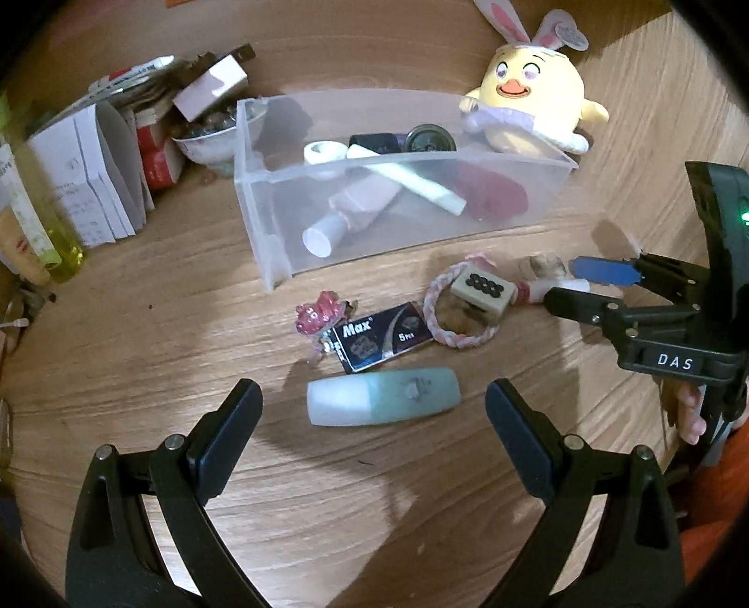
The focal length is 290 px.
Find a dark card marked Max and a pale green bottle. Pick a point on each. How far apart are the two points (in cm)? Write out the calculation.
Dark card marked Max: pixel (383, 336), depth ~ 14.8 cm
Pale green bottle: pixel (383, 396), depth ~ 12.2 cm
Offset across the image ~ 2.4 cm
Depth offset = 14.8 - 12.2 = 2.6 cm
Total distance = sqrt(offset across the image**2 + depth offset**2) = sqrt(2.4**2 + 2.6**2) = 3.5 cm
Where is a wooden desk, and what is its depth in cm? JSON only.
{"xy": [375, 515], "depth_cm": 10.2}
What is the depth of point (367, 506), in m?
0.104
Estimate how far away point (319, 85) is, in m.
0.279
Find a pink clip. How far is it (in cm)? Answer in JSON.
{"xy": [317, 314], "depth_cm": 15.5}
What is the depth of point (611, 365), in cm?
15.3
